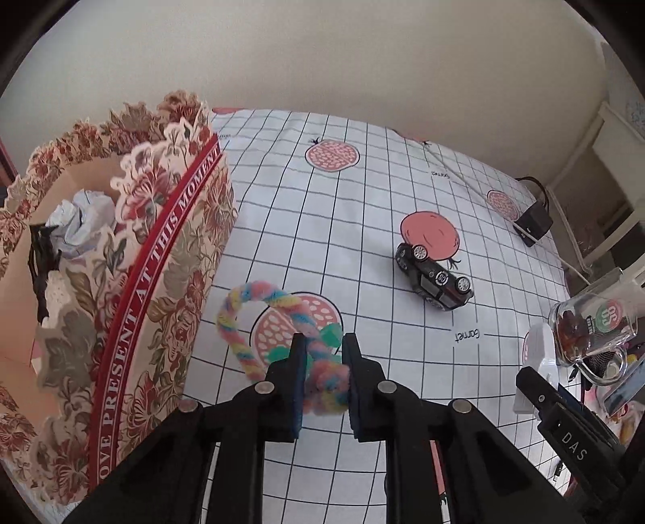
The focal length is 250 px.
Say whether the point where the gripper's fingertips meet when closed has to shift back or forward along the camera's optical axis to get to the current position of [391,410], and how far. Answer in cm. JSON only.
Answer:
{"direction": "back", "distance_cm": 6.1}

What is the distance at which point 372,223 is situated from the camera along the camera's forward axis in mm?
226

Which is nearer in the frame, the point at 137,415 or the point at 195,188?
the point at 137,415

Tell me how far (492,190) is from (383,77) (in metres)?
0.25

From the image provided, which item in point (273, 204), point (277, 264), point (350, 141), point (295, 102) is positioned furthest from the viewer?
point (295, 102)

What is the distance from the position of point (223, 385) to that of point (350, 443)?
96 millimetres

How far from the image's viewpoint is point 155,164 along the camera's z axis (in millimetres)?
86

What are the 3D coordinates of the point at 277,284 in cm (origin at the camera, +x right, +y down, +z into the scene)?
(-3.4, 0.6, 18.9)

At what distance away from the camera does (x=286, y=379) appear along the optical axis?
3.29 inches

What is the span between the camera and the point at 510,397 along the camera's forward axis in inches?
6.30

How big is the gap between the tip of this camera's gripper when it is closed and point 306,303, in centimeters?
5.7

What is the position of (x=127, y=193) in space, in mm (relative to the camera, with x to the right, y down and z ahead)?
(-80, -34, 75)

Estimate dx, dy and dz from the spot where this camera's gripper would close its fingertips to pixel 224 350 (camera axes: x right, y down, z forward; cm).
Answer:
(-6.9, 1.7, 3.0)

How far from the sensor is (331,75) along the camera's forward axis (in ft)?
0.99

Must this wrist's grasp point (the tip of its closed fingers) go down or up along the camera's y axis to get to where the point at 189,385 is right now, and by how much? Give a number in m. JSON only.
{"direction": "down", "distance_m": 0.042}

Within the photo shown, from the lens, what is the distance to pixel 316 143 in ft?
0.91

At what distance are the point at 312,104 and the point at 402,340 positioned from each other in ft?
1.32

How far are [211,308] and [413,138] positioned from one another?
0.35 metres

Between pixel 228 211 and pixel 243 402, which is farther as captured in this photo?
pixel 228 211

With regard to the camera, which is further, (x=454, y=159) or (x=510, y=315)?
(x=454, y=159)

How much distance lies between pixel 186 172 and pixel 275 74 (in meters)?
0.34

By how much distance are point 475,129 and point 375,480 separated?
51.4 cm

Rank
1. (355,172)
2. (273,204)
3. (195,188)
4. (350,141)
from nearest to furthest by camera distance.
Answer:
(195,188)
(273,204)
(355,172)
(350,141)

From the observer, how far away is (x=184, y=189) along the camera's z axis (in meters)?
0.12

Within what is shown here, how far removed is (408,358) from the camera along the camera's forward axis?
17.2 cm

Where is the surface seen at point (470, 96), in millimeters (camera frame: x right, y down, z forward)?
(249, -301, 273)

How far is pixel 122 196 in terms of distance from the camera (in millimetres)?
73
